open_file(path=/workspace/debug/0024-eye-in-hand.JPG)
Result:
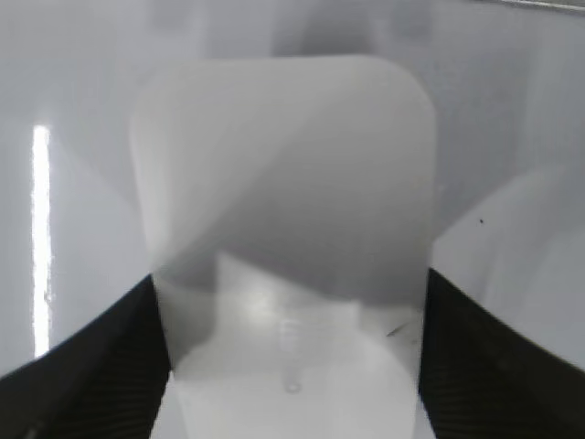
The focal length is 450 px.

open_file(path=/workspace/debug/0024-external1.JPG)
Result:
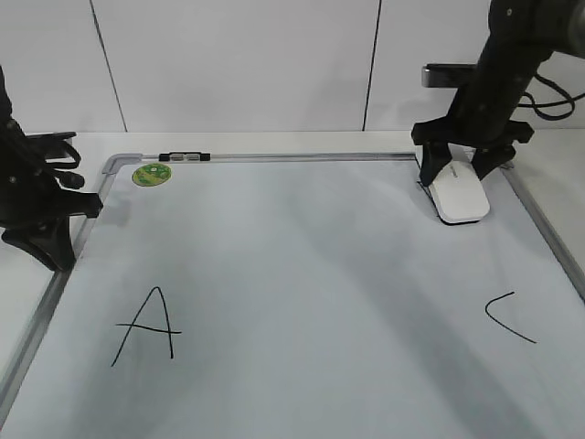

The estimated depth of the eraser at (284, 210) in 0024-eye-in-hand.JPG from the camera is 9 cm.
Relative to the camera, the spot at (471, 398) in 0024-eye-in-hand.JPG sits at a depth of 8 cm.
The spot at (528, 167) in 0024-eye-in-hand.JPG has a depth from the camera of 13 cm.
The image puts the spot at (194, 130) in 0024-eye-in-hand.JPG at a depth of 9 cm.
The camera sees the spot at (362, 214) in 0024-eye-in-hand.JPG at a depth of 9 cm.
